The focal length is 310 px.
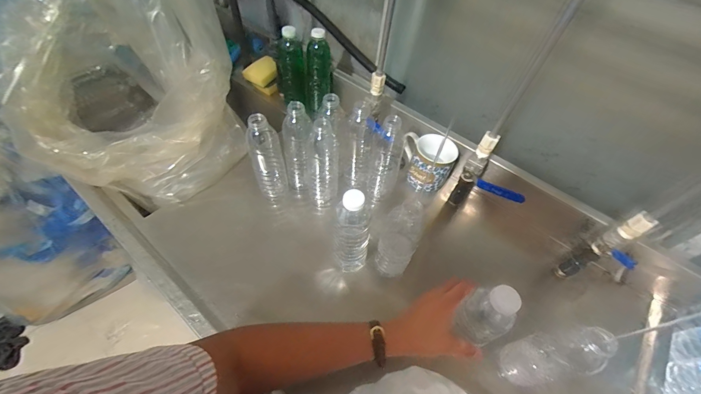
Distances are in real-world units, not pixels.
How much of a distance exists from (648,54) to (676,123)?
151 mm

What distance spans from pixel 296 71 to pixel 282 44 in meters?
0.071

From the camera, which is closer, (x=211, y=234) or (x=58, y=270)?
(x=211, y=234)

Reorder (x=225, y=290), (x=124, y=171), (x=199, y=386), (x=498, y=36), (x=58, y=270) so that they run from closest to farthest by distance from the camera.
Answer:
(x=199, y=386)
(x=225, y=290)
(x=124, y=171)
(x=498, y=36)
(x=58, y=270)

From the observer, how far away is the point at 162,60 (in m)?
0.649

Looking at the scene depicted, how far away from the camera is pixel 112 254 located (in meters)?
1.153

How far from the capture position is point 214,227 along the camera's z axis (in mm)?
642

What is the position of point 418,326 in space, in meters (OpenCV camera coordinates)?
(0.089, 0.171, 0.402)

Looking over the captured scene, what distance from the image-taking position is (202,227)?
2.103ft

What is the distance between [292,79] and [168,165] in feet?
1.212

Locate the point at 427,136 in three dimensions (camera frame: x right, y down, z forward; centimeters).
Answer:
(17.0, -13.4, 68.1)

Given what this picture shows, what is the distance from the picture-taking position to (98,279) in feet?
3.983

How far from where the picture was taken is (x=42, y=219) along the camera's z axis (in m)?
0.958

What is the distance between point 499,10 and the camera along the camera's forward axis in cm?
72.4

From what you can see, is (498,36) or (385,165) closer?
(385,165)

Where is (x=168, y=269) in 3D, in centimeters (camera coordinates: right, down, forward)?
(-34.3, 13.6, 57.6)

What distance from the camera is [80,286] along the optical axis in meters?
1.182

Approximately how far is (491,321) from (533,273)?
1.306 ft

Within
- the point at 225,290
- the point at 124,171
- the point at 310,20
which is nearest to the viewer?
the point at 225,290

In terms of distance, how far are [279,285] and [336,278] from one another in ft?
0.366

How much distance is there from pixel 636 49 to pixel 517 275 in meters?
0.526

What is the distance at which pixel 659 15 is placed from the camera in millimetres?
582

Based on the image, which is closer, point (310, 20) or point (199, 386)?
point (199, 386)
